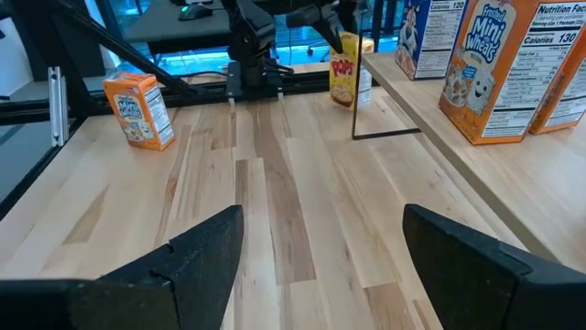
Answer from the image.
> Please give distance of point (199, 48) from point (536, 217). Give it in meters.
0.965 meters.
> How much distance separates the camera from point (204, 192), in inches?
16.9 inches.
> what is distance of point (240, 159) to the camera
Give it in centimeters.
49.0 centimeters.
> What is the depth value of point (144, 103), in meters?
0.463 meters.
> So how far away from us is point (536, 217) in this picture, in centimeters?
18.4 centimeters.
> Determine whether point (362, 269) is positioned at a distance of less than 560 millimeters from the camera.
Yes.
